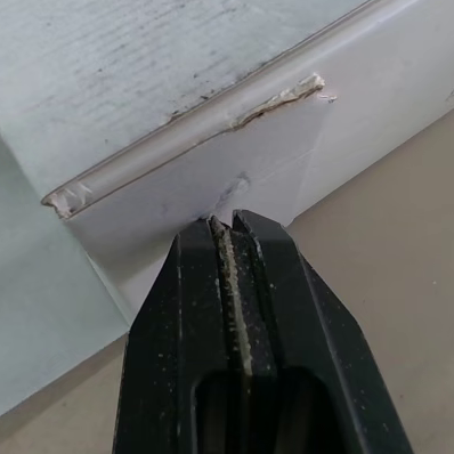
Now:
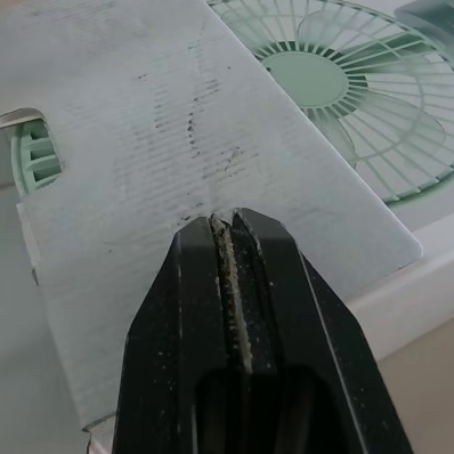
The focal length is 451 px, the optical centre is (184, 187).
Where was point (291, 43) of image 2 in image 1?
out of view
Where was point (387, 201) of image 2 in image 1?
out of view
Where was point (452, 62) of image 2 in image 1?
out of view
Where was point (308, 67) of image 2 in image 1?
out of view
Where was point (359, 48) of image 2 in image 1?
out of view
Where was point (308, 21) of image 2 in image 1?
out of view
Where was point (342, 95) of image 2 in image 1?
out of view
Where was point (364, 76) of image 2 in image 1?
out of view
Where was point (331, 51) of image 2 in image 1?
out of view
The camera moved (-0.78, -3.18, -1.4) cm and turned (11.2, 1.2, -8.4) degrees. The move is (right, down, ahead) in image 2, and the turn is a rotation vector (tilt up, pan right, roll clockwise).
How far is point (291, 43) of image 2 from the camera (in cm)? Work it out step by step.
Same point in image 1: out of view, so can't triangulate
Depth ≈ 15.4 cm
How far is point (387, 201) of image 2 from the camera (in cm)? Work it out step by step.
Same point in image 1: out of view, so can't triangulate
Depth ≈ 11.3 cm
